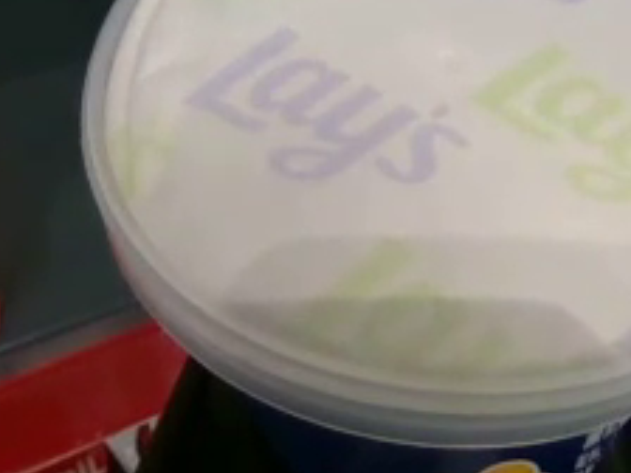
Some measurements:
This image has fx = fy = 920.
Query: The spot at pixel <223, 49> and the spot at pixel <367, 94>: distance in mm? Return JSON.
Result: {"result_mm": 14}
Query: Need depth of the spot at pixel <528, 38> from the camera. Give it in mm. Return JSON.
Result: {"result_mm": 87}
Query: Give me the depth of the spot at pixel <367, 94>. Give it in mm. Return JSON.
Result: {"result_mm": 83}
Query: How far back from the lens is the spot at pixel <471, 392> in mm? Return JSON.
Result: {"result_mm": 71}
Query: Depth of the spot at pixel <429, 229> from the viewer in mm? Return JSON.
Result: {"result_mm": 77}
